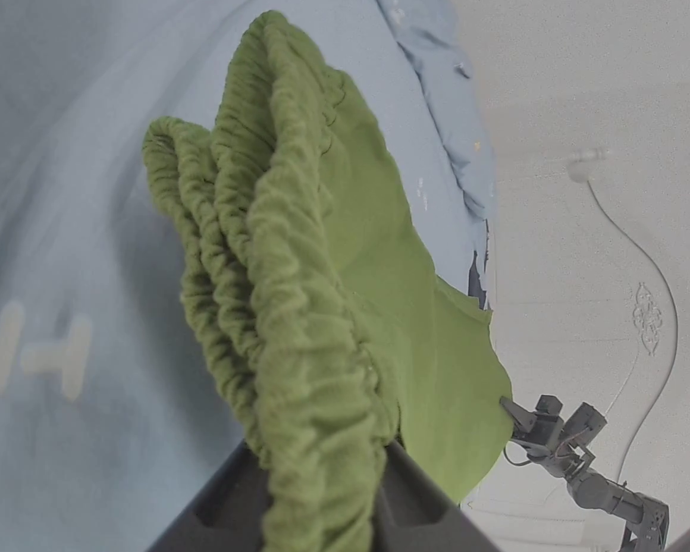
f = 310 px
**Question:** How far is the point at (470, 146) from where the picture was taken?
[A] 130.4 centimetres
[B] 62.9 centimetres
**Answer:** [B] 62.9 centimetres

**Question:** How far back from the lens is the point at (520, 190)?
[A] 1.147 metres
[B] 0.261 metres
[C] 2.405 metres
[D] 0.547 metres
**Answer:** [A] 1.147 metres

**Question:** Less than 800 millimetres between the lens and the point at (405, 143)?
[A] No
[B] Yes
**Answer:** [B] Yes

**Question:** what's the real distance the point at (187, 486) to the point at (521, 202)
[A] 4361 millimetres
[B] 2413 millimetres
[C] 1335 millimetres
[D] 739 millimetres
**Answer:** [C] 1335 millimetres

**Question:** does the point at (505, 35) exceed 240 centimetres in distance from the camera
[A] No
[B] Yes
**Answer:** [A] No

